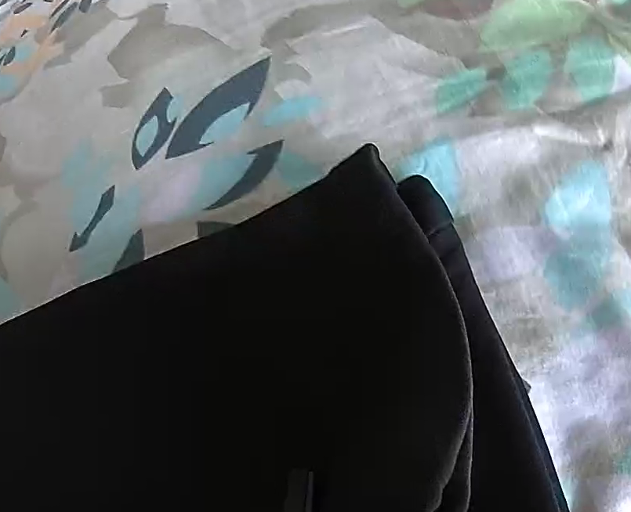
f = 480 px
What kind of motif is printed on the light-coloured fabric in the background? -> A leaf-like pattern
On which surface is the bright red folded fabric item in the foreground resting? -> The folded fabric item in the foreground is black, not bright red, and it rests on a patterned cloth.
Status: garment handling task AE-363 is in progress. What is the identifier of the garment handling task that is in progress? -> AE-363
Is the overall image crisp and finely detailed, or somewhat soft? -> Somewhat soft
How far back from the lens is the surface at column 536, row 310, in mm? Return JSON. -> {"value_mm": 134}
